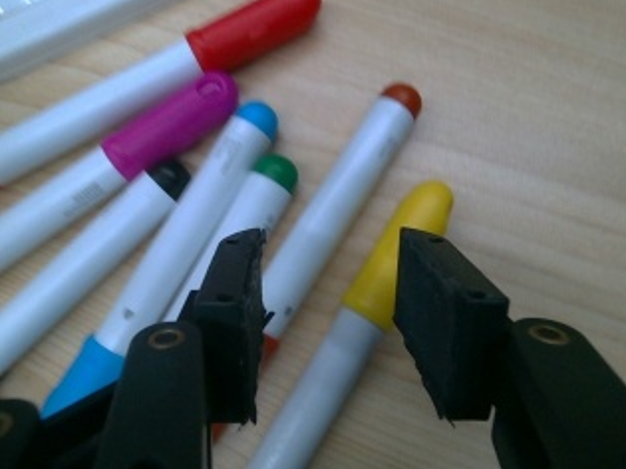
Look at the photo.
Please report the distance between the lens and the brown-capped marker at [340, 193]. Report lengths in millimetres. Answer: 133 millimetres
Looking at this photo, what's the depth of the spot at pixel [156, 112]? Report lengths in millimetres. Answer: 139 millimetres
Depth reading at the spot at pixel [152, 146]? Report lengths in millimetres. Answer: 138 millimetres
please estimate depth for the spot at pixel [509, 134]
Report lengths in millimetres. Answer: 148 millimetres
